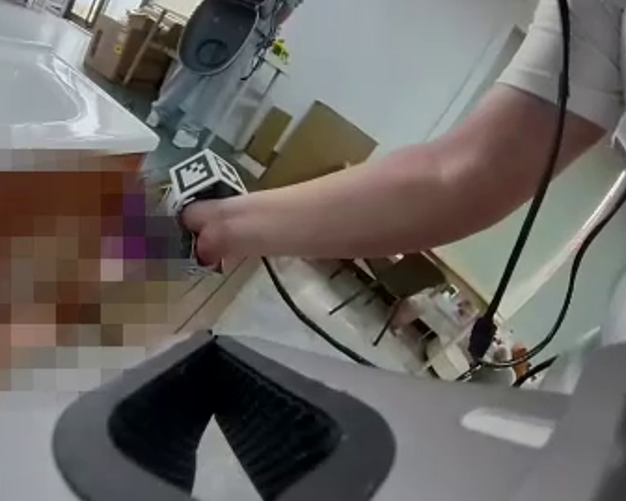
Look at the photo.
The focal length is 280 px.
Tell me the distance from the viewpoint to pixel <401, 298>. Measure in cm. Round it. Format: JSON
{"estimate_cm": 250}
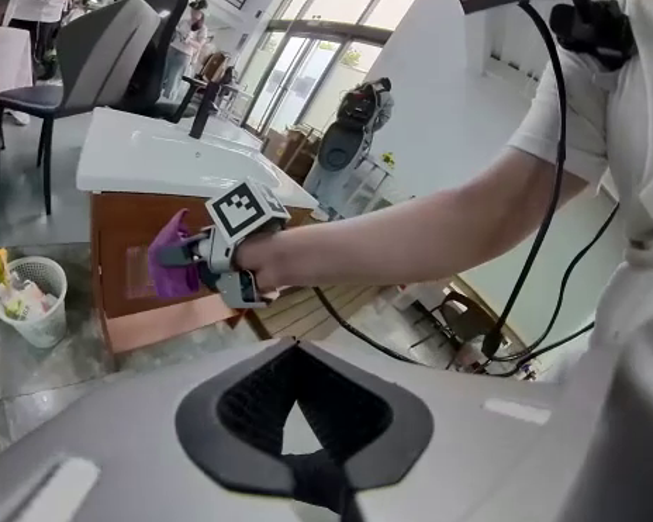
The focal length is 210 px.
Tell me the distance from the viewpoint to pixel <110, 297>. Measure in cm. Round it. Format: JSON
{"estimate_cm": 40}
